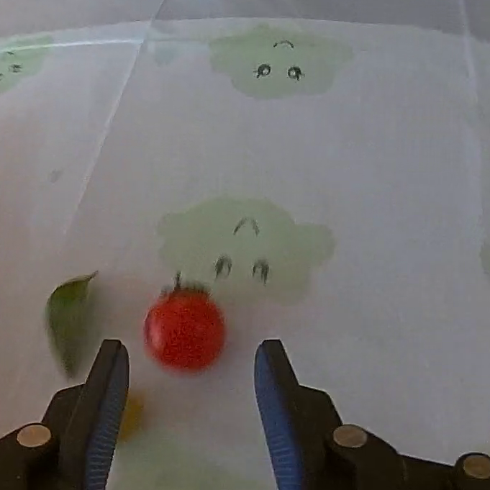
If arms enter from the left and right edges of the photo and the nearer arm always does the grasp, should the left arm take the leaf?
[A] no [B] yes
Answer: B
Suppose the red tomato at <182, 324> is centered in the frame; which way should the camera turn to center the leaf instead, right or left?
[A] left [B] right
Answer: A
